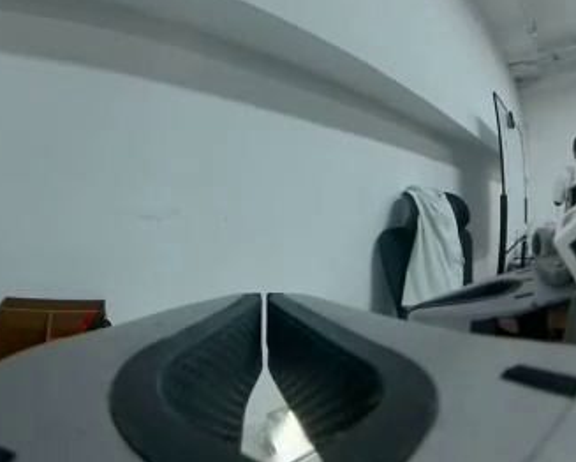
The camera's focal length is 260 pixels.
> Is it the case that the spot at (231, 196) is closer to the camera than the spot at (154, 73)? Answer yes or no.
No.
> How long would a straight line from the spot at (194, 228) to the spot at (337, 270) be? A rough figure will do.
50 centimetres.
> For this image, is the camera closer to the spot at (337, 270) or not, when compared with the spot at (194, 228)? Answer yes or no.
No.
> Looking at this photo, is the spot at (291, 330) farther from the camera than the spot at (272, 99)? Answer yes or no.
No.
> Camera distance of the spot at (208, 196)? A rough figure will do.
58 centimetres.
